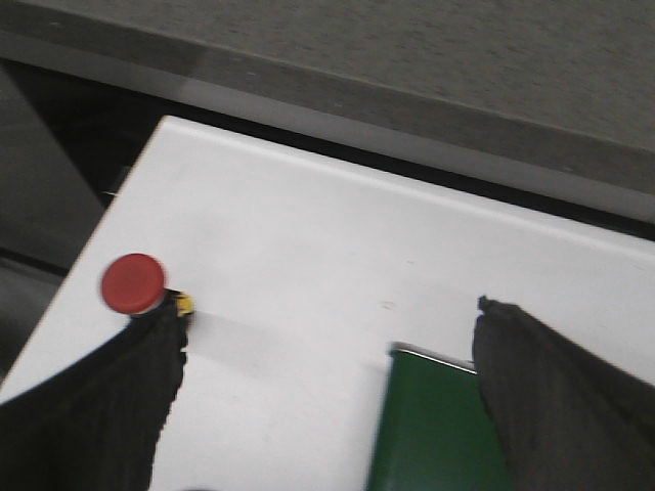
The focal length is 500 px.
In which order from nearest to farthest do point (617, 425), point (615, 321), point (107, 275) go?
point (617, 425) < point (107, 275) < point (615, 321)

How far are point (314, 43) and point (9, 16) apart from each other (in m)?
0.253

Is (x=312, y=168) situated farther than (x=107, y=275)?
Yes

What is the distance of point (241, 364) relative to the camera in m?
0.342

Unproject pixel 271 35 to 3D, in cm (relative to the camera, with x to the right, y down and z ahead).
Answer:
(-4.2, -14.1, 37.6)

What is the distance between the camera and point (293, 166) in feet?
1.416

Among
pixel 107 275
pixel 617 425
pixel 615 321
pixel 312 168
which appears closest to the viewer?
pixel 617 425

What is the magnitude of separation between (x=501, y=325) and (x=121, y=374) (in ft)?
0.231

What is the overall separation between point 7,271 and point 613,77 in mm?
1218

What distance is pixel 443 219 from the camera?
40.8 cm

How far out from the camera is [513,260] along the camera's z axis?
1.281ft

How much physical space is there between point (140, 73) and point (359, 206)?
0.713 ft

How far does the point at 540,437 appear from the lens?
0.087m

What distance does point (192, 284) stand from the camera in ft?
1.223

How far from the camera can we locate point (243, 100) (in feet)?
1.385

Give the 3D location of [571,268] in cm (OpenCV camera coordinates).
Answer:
(18.6, 3.4, 38.8)

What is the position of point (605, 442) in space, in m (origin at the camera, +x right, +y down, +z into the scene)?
(0.037, 0.029, 0.067)

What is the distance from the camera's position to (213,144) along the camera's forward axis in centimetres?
44.1

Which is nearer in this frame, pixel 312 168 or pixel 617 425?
pixel 617 425

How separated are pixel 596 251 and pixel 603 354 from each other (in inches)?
3.27

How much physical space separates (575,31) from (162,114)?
35.7 cm

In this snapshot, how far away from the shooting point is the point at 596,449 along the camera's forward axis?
6.9 cm

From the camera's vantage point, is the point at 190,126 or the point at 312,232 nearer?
the point at 312,232
